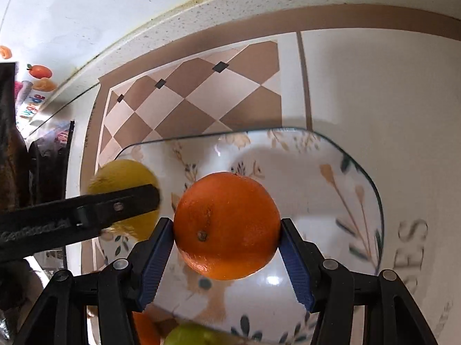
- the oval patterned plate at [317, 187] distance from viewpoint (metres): 0.137
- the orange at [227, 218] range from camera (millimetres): 93
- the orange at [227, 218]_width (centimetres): 5.4
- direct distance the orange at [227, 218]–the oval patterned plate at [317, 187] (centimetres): 7.7
